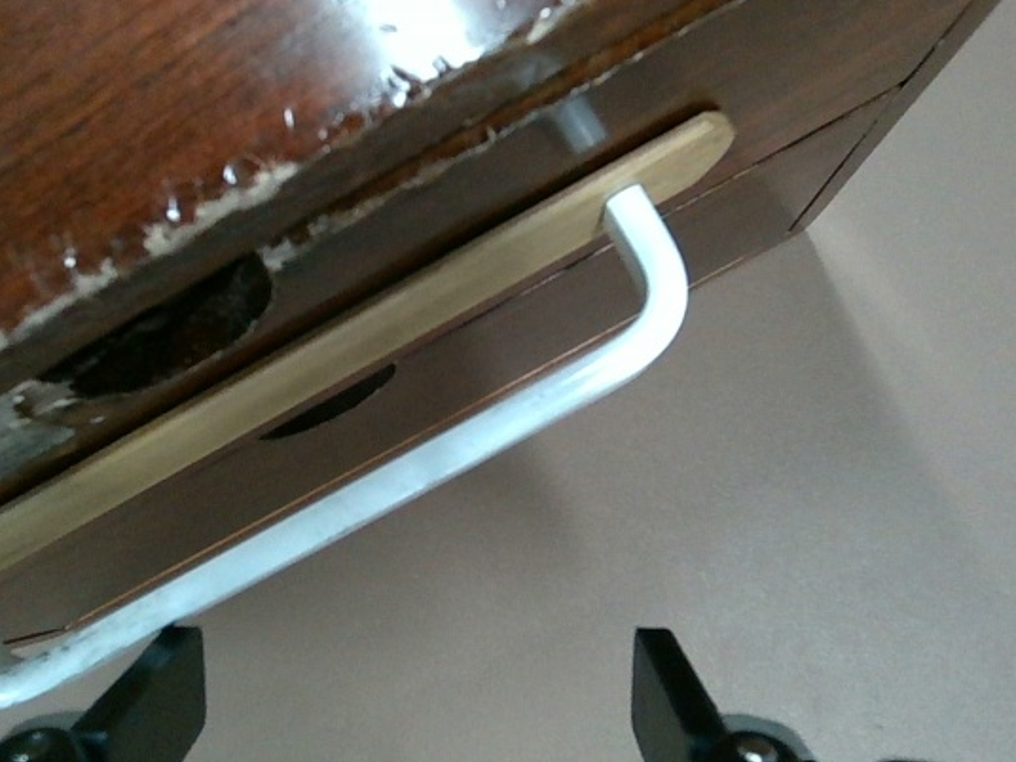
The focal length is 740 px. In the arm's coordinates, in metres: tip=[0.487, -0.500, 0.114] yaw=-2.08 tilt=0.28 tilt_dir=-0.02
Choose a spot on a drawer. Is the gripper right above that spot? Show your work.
Drawer: pixel (325, 381)
Going straight down, the gripper lands at: (481, 598)
Error right in the picture ~ -0.014 m
Error up in the picture ~ 0.062 m
Picture right, in the arm's axes = (cos(yaw), sin(yaw)) = (cos(-2.08), sin(-2.08)) = (-0.487, -0.873)
Picture up, in the arm's axes = (-sin(yaw), cos(yaw)) = (0.873, -0.487)
Move = error right * picture right + error up * picture up = -0.014 * (-0.487, -0.873) + 0.062 * (0.873, -0.487) = (0.061, -0.018) m
Goal = tip + move = (0.487, -0.500) + (0.061, -0.018) = (0.548, -0.518) m
Length of the move = sqrt(0.061**2 + (-0.018)**2) = 0.064 m
Lined up (within 0.02 m)? 0.064 >= 0.02, so no
